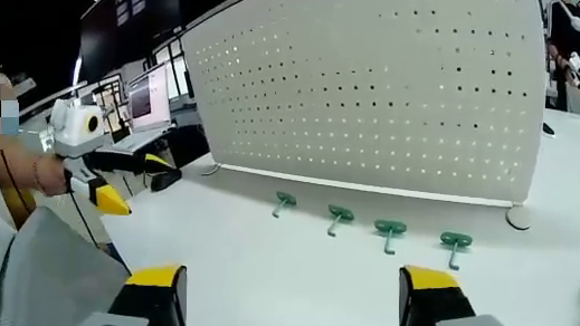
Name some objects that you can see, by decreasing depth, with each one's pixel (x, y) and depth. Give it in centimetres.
- laptop: [150, 115]; 83.2 cm
- green hook: [285, 199]; 41.3 cm
- green hook: [343, 214]; 33.9 cm
- green hook: [388, 228]; 28.9 cm
- green hook: [452, 240]; 23.1 cm

